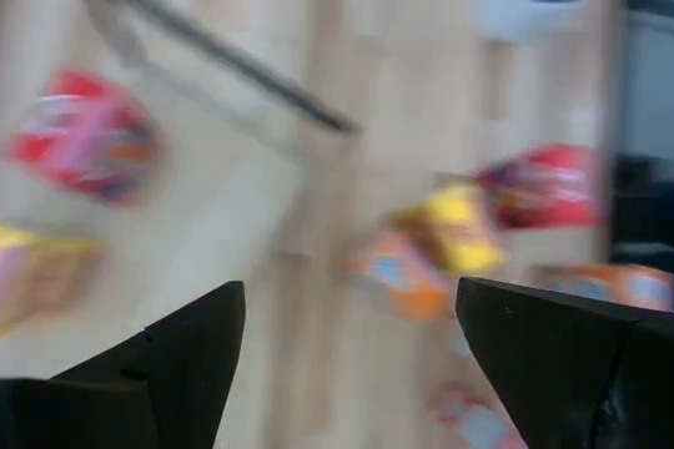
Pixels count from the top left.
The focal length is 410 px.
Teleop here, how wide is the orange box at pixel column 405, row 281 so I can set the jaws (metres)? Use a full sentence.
A grasp on the orange box at pixel column 405, row 281 requires a jaw opening of about 0.047 m.

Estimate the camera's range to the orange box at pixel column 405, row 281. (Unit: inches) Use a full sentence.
The distance from the camera to the orange box at pixel column 405, row 281 is 13.0 in.

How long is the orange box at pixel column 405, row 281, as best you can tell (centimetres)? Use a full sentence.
The longest measurement of the orange box at pixel column 405, row 281 is around 8.1 cm.

